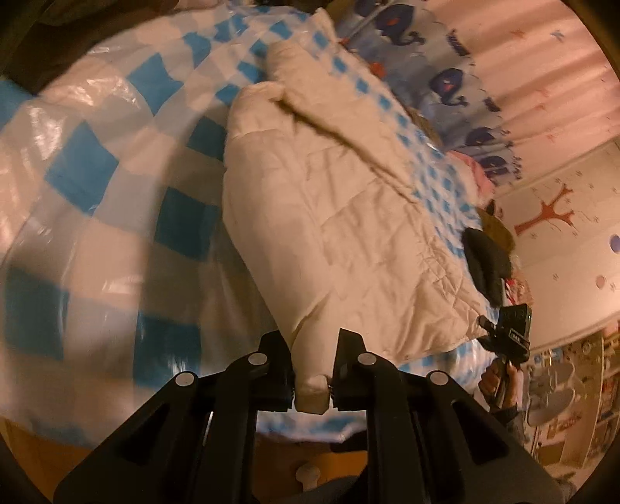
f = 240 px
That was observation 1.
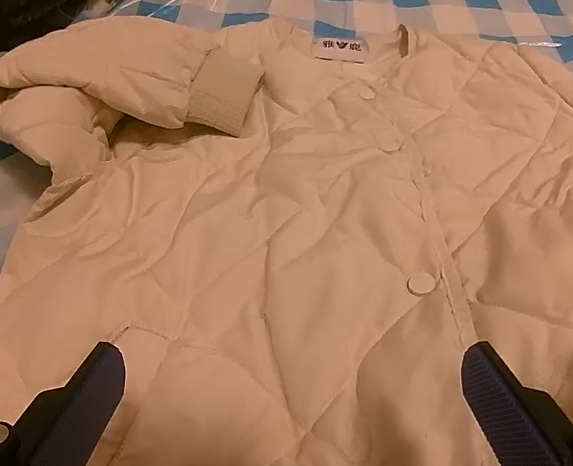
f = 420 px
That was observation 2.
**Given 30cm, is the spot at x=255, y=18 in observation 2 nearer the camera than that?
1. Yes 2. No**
2

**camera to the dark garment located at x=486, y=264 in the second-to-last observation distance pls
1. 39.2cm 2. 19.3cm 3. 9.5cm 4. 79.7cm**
4

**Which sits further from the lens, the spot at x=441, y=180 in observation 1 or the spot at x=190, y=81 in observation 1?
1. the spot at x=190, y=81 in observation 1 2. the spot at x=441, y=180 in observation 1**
2

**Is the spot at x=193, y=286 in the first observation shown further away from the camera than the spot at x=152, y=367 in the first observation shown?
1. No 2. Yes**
2

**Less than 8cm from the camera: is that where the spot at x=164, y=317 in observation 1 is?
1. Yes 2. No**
2

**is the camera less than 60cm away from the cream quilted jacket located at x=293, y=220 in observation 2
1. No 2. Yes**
2

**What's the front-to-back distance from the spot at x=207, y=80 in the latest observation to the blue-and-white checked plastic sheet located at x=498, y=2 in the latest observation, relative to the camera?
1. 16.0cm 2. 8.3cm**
1

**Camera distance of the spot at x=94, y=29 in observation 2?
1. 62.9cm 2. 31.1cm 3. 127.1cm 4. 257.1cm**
2

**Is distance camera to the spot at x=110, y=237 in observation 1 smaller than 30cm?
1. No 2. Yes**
2

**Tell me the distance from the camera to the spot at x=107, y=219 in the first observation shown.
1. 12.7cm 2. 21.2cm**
1

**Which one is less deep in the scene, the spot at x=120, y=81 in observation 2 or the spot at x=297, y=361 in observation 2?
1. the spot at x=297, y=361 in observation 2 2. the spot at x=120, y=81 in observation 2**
1

